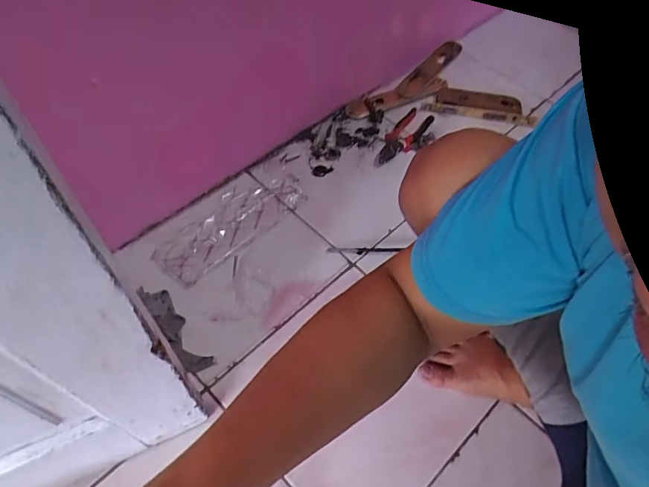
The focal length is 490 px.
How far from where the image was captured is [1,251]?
0.256 metres

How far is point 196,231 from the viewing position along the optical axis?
818mm

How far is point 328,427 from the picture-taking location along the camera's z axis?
0.338 metres

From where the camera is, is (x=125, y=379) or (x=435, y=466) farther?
(x=435, y=466)

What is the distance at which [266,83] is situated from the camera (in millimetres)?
769

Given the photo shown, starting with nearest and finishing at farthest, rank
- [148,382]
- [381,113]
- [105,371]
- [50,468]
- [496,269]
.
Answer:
[496,269] < [105,371] < [148,382] < [50,468] < [381,113]

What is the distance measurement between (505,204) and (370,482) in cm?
46.9

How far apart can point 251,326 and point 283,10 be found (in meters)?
0.444

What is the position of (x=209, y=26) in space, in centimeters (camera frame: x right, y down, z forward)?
(-11.8, -22.2, 49.9)

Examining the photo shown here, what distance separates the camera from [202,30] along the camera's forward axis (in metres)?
0.499

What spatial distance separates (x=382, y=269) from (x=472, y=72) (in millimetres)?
830

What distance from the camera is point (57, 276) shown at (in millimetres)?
295

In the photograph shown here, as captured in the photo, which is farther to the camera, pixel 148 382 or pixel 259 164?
pixel 259 164

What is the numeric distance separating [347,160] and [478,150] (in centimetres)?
52.6

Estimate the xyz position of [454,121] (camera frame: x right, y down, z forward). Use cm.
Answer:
(26.6, -25.1, 99.9)

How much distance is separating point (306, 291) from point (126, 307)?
0.431 metres

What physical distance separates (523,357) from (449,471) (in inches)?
11.10

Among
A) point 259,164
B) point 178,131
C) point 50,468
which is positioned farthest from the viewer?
point 259,164

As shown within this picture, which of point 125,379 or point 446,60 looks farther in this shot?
point 446,60

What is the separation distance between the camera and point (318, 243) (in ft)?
2.709

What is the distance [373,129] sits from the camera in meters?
0.987

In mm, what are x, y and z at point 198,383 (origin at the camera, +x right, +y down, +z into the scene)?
(-180, 199, 694)

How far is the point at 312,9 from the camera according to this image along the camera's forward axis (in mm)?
710
